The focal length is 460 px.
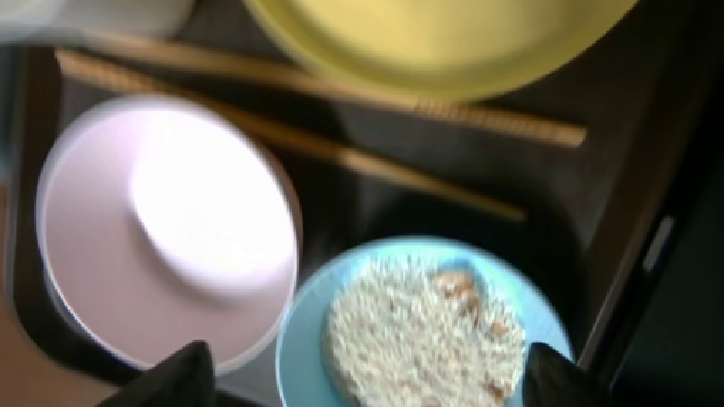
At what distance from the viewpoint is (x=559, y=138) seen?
0.659 ft

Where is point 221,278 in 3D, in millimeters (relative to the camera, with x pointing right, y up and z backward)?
(-74, -40, -244)

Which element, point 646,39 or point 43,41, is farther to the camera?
point 43,41

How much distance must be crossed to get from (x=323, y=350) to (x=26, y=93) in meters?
0.196

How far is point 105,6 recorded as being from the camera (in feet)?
0.537

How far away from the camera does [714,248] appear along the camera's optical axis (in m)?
0.199

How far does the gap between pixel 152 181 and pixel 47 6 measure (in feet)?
0.349

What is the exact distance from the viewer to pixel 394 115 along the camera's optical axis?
0.696 feet

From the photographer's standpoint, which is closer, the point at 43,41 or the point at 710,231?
the point at 710,231

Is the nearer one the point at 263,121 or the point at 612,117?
the point at 612,117

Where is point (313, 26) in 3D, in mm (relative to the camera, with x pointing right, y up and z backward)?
(-21, 79, -207)

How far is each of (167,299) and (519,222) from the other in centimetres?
18.1

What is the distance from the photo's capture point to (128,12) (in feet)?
0.589

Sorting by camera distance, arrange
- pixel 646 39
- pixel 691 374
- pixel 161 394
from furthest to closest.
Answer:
pixel 691 374 → pixel 646 39 → pixel 161 394

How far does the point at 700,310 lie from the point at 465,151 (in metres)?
0.127

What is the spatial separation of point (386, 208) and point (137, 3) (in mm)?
134

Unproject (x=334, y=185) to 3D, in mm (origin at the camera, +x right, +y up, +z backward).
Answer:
(-13, 8, -223)

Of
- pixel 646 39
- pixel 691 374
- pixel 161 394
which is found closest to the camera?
pixel 161 394

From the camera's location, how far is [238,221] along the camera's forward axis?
23.6cm

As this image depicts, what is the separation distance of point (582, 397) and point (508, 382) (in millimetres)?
164

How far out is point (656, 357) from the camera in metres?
0.211

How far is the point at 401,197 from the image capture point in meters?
0.219

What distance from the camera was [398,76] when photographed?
20.5cm
